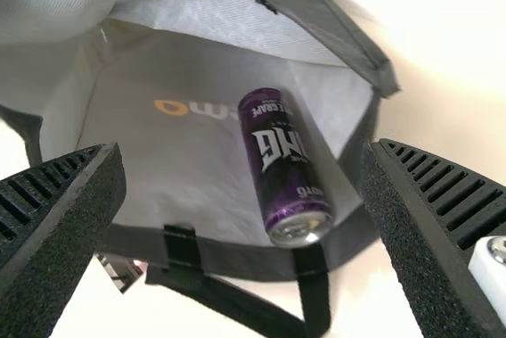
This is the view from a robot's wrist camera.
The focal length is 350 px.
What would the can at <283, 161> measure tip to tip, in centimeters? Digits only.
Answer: 16.0
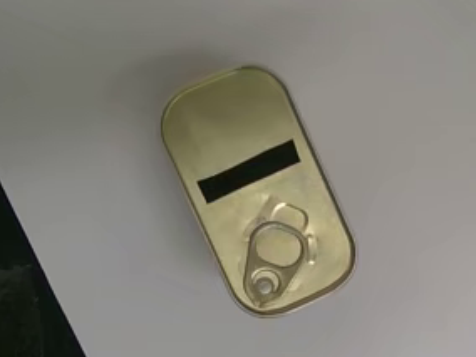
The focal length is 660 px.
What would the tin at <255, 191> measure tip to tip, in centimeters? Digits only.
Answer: 10.0
